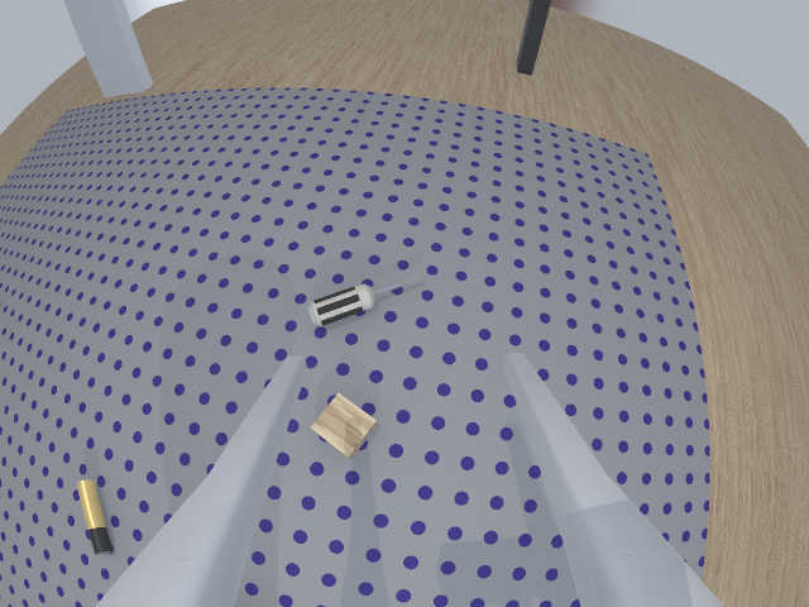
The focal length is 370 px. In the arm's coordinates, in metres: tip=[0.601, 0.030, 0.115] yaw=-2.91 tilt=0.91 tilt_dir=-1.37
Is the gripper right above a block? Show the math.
Block: pixel (344, 425)
Going straight down, the gripper lands at: (399, 414)
Gap right in the image ≈ -0.031 m
Gap up in the image ≈ -0.010 m
Image right, in the arm's axes = (cos(yaw), sin(yaw)) = (cos(-2.91), sin(-2.91)) = (-0.973, -0.230)
Image up, in the arm's axes = (-sin(yaw), cos(yaw)) = (0.230, -0.973)
Move = gap right × image right + gap up × image up = -0.031 × (-0.973, -0.230) + (-0.010) × (0.230, -0.973) = (0.028, 0.017) m
New position = tip + move = (0.601, 0.030) + (0.028, 0.017) = (0.629, 0.047) m
Length of the move = √(0.028² + 0.017²) = 0.033 m
Lined up (within 0.02 m)? 0.033 ≥ 0.02, so no
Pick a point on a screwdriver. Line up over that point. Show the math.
Screwdriver: pixel (348, 302)
Going straight down, the gripper lands at: (399, 414)
Gap right in the image ≈ -0.032 m
Gap up in the image ≈ 0.065 m
Image right, in the arm's axes = (cos(yaw), sin(yaw)) = (cos(-2.91), sin(-2.91)) = (-0.973, -0.230)
Image up, in the arm's axes = (-sin(yaw), cos(yaw)) = (0.230, -0.973)
Move = gap right × image right + gap up × image up = -0.032 × (-0.973, -0.230) + 0.065 × (0.230, -0.973) = (0.046, -0.056) m
New position = tip + move = (0.601, 0.030) + (0.046, -0.056) = (0.647, -0.026) m
Length of the move = √(0.046² + (-0.056)²) = 0.072 m
Lined up already (within 0.02 m)? 0.072 ≥ 0.02, so no
